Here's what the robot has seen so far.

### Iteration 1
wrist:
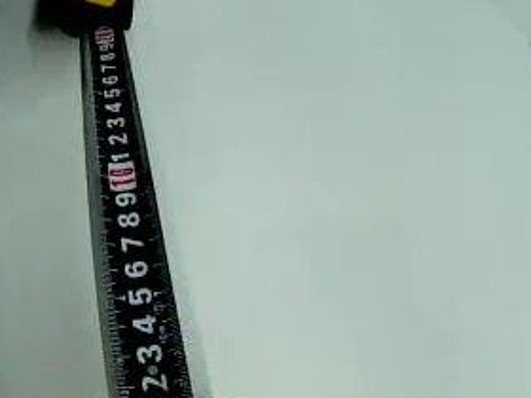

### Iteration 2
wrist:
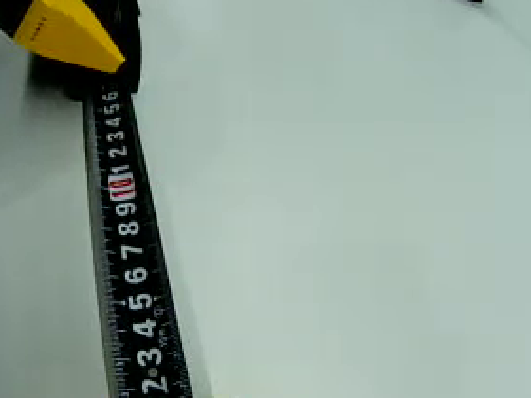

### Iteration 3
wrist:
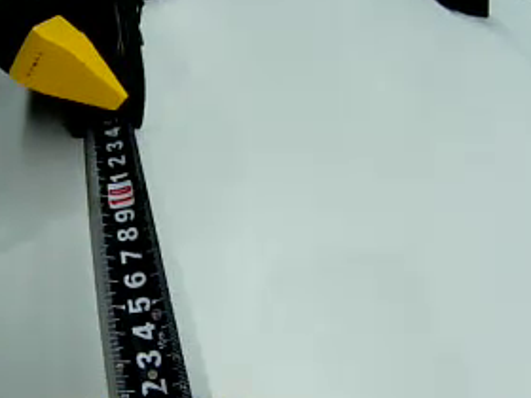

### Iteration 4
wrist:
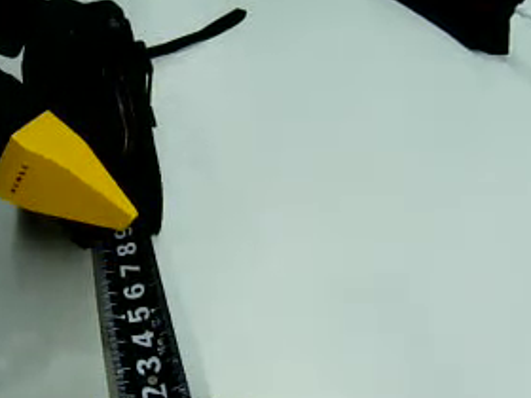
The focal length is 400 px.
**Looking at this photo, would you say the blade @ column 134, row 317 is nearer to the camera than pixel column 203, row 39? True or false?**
True

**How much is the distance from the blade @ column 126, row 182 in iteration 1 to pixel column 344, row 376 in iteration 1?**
That's roughly 11.1 centimetres.

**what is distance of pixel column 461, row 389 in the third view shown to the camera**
It's roughly 14.0 centimetres from the lens.

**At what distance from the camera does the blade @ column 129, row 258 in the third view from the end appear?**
It's about 13.4 centimetres away.

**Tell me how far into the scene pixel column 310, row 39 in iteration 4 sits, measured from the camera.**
Its depth is about 29.4 centimetres.

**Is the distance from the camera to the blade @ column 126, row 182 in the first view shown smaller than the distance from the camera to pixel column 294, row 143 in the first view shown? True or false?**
True

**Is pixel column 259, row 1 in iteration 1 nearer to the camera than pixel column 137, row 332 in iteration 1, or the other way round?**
Pixel column 137, row 332 in iteration 1 is in front.

